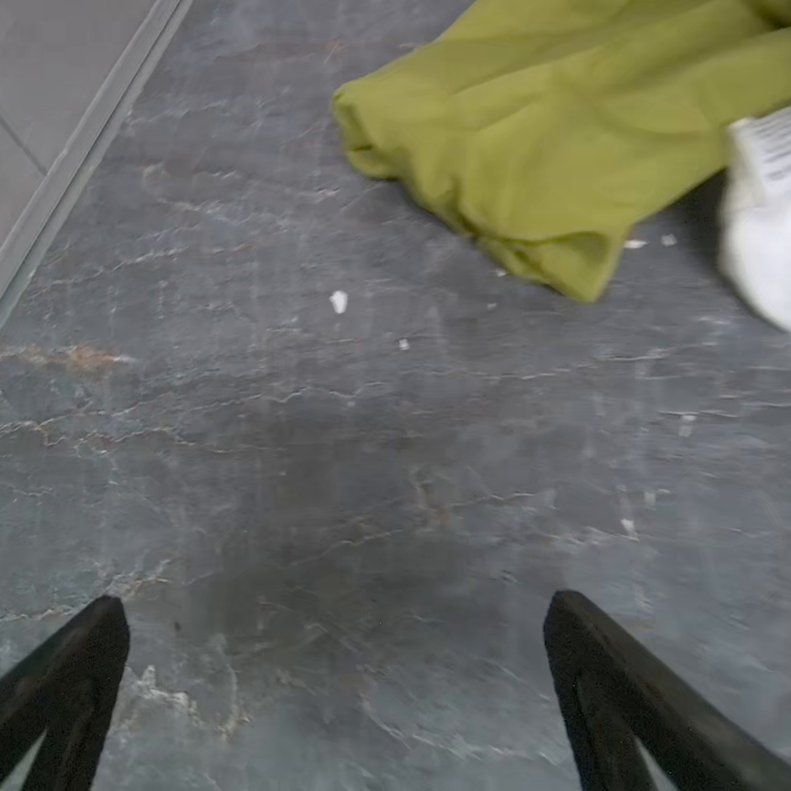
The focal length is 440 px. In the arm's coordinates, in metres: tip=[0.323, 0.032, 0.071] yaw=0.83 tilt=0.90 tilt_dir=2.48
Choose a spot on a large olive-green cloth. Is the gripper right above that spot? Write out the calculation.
Large olive-green cloth: at (548, 124)
Where the gripper would land: (353, 616)
Error right in the image ~ 0.072 m
Error up in the image ~ 0.140 m
Image right, in the arm's axes = (cos(yaw), sin(yaw)) = (cos(0.83), sin(0.83)) = (0.675, 0.738)
Image up, in the arm's axes = (-sin(yaw), cos(yaw)) = (-0.738, 0.675)
Move = error right * image right + error up * image up = 0.072 * (0.675, 0.738) + 0.140 * (-0.738, 0.675) = (-0.055, 0.148) m
Goal = tip + move = (0.323, 0.032) + (-0.055, 0.148) = (0.268, 0.180) m
Length of the move = sqrt((-0.055)**2 + 0.148**2) = 0.158 m
Lined up (within 0.02 m)? 0.158 >= 0.02, so no
